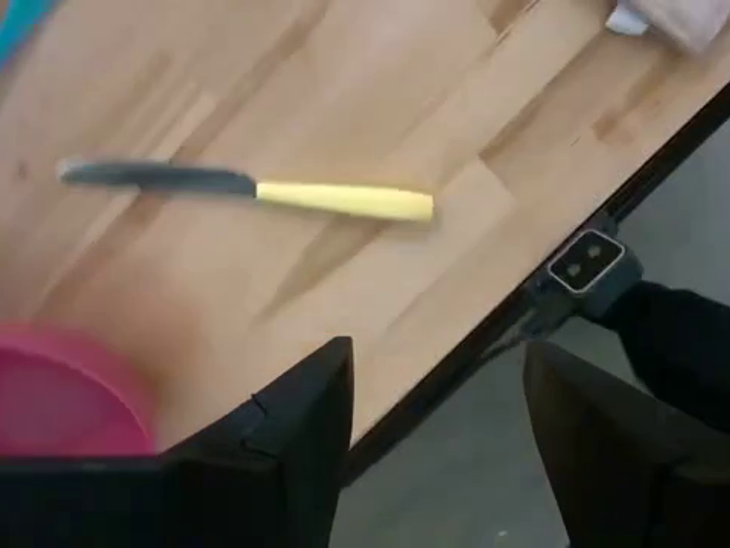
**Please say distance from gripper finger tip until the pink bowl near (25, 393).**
12.7 inches.

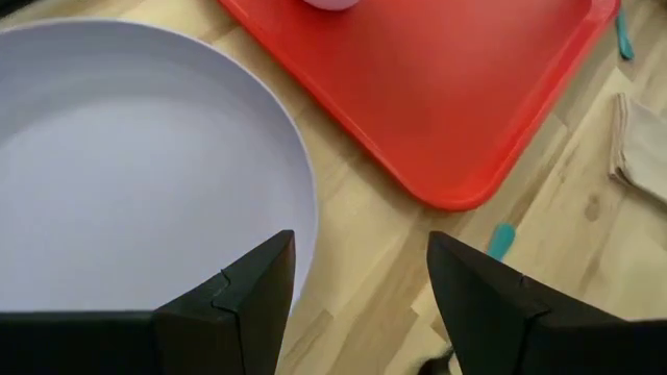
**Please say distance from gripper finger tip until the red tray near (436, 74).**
11.0 inches.

